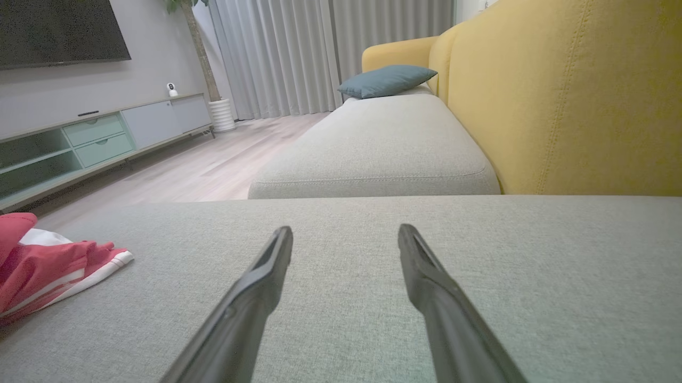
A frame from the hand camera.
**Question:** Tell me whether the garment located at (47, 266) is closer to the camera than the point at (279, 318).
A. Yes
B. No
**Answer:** B

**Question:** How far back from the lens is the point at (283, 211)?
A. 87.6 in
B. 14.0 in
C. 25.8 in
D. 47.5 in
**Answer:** B

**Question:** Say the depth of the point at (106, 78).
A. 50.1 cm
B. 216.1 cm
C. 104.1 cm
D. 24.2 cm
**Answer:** B

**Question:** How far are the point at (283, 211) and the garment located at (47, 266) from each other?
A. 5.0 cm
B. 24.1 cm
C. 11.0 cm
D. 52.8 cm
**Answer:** B

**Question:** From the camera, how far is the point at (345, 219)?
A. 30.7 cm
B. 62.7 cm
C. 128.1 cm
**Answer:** A

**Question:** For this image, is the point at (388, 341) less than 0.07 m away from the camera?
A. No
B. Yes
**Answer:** A

